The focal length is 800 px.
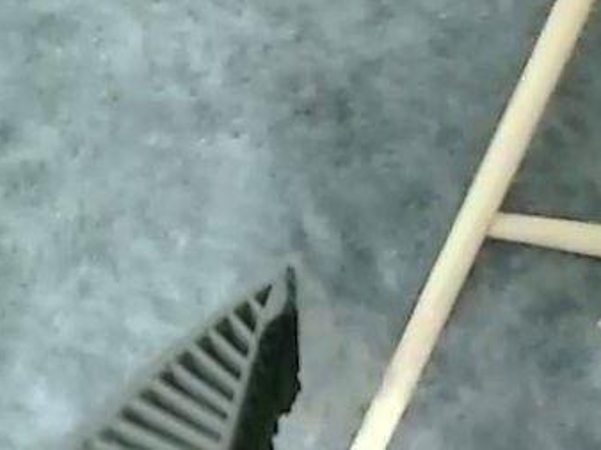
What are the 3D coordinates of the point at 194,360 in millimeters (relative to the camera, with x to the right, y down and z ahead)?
(-14, 18, 110)

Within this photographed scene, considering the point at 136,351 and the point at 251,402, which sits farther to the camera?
the point at 136,351

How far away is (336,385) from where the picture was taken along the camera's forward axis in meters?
0.146

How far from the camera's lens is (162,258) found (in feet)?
0.483

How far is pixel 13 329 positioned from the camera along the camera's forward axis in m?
0.152

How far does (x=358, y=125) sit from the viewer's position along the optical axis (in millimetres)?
141

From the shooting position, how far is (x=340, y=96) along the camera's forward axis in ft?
0.462

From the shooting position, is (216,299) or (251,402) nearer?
(251,402)

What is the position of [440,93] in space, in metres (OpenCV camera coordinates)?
(0.024, -0.023, 0.139)

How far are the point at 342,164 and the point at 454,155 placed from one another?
0.020 meters

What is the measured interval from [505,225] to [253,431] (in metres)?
0.061

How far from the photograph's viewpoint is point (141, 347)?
5.88 inches

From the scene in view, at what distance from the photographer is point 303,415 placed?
14.7 centimetres

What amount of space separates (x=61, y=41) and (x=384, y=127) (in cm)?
5.8

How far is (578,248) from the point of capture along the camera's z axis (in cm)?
13.6

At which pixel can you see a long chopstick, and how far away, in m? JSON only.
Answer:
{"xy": [505, 160], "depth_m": 0.138}

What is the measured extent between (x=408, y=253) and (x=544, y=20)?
48 mm
